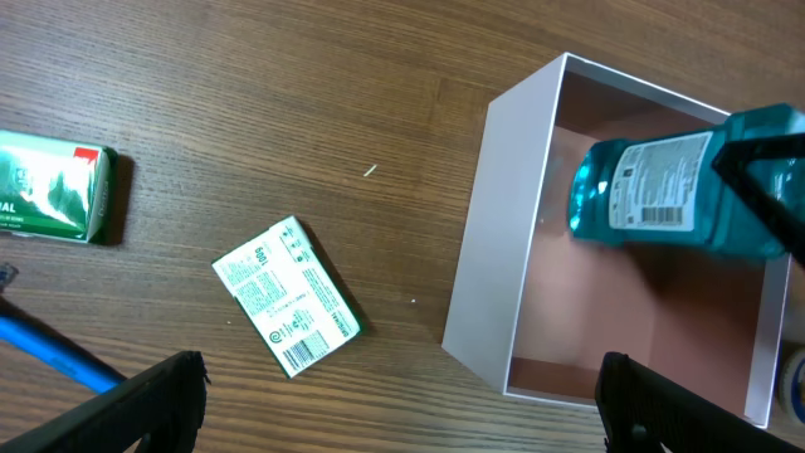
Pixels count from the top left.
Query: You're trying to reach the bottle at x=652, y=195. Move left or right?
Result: right
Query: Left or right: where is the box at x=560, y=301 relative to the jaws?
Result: right
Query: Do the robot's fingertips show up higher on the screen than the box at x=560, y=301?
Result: No
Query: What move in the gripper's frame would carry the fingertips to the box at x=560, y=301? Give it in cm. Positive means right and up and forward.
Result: 12.5, -12.4, 19.5
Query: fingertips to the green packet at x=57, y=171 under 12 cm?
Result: No
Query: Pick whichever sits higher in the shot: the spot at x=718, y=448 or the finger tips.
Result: The finger tips
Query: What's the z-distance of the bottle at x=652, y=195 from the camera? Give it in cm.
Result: 24.0
